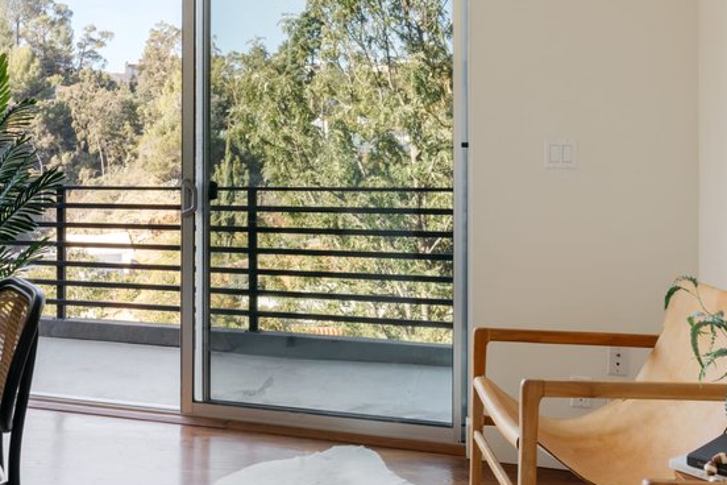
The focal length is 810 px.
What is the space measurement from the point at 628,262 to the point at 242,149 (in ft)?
4.97

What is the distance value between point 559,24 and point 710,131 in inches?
24.6

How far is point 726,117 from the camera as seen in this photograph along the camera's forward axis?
2.84 meters

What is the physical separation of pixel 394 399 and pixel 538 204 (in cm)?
96

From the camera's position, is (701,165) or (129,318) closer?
(701,165)

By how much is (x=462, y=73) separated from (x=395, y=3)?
384mm

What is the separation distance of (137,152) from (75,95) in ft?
1.23

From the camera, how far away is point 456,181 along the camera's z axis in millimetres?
3179

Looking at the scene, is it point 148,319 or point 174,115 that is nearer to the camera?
point 174,115

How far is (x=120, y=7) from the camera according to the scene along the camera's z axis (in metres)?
3.33

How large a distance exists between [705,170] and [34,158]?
2497 millimetres

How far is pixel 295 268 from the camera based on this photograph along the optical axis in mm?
3323

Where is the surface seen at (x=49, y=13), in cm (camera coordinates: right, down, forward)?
(-139, -101, 334)

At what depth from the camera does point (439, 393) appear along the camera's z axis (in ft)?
10.9

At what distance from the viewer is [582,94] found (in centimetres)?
304

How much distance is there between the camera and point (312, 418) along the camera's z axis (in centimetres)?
335

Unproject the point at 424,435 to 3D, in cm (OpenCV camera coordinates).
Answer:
(22, 74, 331)

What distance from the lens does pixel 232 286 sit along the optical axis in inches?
132

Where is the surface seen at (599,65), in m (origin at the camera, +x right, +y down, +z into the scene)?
(0.84, -0.65, 3.02)

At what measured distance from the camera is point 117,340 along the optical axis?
14.3 feet
